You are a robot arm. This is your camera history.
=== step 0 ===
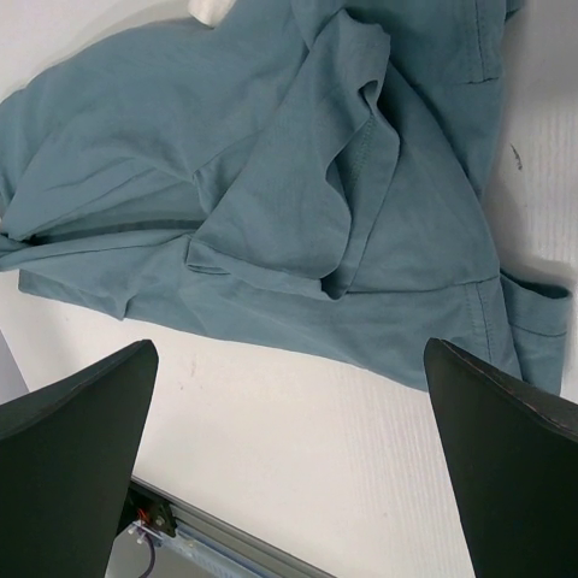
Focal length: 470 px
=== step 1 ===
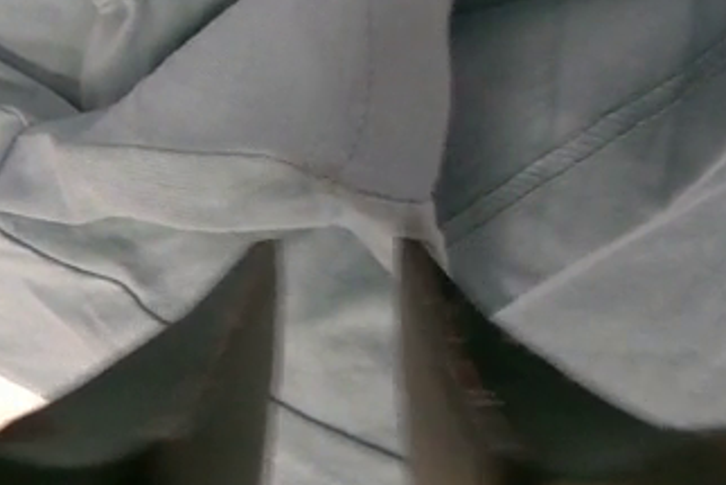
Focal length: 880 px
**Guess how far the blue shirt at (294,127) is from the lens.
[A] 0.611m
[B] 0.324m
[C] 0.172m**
C

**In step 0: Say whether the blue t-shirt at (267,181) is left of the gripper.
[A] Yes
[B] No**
A

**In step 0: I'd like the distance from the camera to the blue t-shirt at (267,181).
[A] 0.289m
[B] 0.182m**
A

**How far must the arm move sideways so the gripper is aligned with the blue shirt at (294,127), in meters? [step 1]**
left by 0.008m

